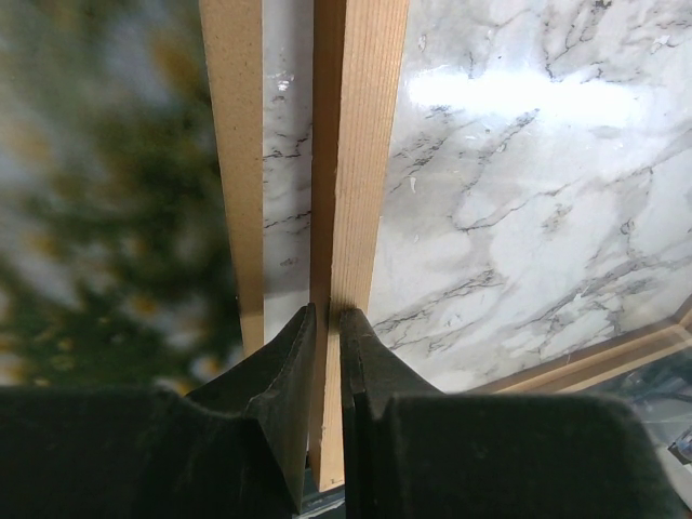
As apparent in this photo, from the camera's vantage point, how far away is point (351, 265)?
0.13 m

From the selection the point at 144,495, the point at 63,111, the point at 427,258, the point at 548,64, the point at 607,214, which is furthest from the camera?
the point at 607,214

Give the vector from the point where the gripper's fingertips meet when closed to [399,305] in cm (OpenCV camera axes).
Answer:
(2.9, 0.0, 4.2)

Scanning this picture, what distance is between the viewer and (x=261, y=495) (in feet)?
0.21

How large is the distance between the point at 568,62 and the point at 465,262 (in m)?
0.09

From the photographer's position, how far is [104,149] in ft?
0.32

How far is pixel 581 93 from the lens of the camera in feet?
0.50

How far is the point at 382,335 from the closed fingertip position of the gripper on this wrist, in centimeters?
5.8

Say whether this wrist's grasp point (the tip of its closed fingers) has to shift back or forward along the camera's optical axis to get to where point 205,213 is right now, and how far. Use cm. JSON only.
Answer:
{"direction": "back", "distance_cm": 3.1}

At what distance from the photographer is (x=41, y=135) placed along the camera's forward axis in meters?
0.09

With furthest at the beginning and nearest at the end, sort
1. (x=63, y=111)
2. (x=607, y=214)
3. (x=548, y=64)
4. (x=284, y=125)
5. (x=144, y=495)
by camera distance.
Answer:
(x=607, y=214) → (x=548, y=64) → (x=284, y=125) → (x=63, y=111) → (x=144, y=495)

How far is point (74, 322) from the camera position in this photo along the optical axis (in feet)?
0.41

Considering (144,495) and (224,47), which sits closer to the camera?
(144,495)

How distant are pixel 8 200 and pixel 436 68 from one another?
11.6cm

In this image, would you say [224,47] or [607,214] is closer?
[224,47]

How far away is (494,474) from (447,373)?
23.5cm

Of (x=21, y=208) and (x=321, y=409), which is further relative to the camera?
(x=321, y=409)

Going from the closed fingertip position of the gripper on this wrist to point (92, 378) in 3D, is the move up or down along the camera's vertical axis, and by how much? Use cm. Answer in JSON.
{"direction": "down", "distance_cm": 2.0}

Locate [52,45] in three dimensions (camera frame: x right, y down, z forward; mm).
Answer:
(-58, -43, 82)

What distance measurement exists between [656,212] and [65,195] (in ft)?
0.88

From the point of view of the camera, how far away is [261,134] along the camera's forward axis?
11.0 cm

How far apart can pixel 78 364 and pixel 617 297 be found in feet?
0.99

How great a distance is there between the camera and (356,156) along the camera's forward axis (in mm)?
110

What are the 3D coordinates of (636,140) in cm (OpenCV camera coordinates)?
(12.4, -5.4, 18.1)

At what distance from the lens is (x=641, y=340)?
0.34 m

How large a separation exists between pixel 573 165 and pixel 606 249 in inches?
3.19

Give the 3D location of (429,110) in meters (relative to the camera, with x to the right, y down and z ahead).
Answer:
(0.025, -0.048, 0.132)
